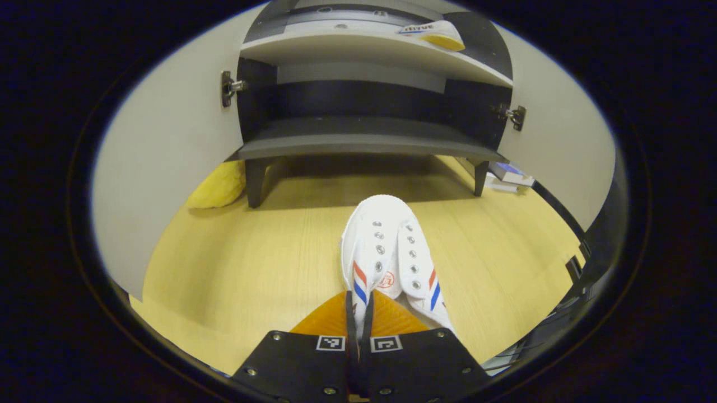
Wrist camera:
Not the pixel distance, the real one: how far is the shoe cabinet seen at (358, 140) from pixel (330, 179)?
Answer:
About 16.1 cm apart.
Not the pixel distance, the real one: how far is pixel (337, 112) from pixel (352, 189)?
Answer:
About 24.9 cm apart.
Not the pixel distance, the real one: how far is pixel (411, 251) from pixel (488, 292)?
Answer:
About 16.3 cm apart.
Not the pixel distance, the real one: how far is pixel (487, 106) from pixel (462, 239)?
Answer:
About 34.3 cm apart.
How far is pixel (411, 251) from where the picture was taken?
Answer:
Its depth is about 17.0 cm.
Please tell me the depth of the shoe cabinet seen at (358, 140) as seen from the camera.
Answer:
23.8 cm from the camera.
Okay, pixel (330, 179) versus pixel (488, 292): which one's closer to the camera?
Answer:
Pixel (488, 292) is closest.
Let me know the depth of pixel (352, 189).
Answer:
Approximately 35.6 cm.
